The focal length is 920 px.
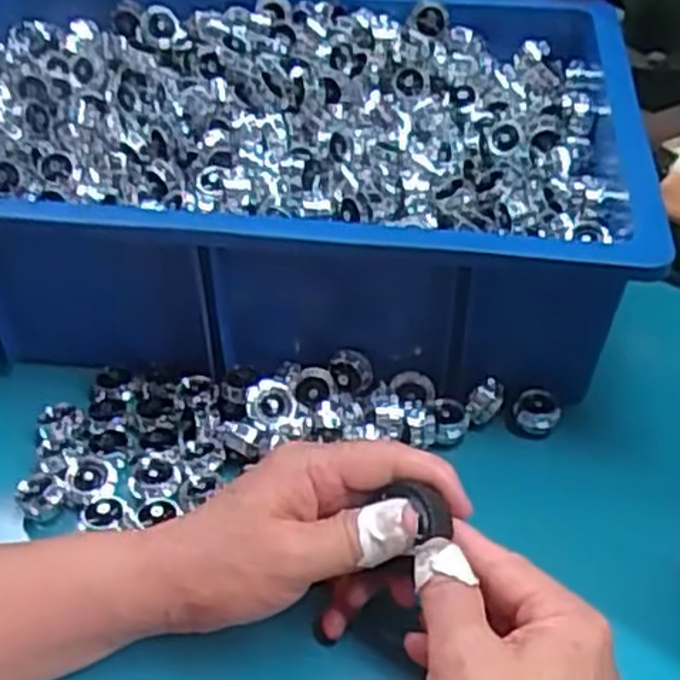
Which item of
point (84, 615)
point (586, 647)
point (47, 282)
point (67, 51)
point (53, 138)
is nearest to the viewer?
point (586, 647)

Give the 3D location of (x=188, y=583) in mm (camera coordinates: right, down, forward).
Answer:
(-60, 96, 354)

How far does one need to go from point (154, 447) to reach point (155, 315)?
0.257ft

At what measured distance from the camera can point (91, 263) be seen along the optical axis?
19.78 inches

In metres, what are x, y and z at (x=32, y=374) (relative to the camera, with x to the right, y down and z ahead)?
(-0.185, 0.022, 0.557)

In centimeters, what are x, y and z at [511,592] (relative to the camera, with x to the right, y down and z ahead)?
(6.4, 9.5, 33.5)

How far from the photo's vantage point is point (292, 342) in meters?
0.526

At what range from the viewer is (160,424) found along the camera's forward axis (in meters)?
0.499

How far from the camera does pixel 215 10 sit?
2.472 ft

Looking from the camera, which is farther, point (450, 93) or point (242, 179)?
point (450, 93)

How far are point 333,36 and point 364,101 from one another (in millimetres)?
72

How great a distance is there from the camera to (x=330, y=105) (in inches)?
24.52

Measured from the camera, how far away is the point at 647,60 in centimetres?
72.2

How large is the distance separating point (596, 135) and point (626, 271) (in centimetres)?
18.9

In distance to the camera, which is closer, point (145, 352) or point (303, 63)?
point (145, 352)

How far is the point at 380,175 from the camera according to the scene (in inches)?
22.76

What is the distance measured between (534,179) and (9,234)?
0.305 meters

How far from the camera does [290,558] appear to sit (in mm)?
353

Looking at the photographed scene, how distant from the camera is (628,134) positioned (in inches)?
23.35

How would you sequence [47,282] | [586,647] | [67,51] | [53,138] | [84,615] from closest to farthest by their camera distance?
[586,647] → [84,615] → [47,282] → [53,138] → [67,51]

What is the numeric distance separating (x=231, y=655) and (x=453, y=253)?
21.5 cm

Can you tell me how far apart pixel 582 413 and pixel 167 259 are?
24.7 centimetres
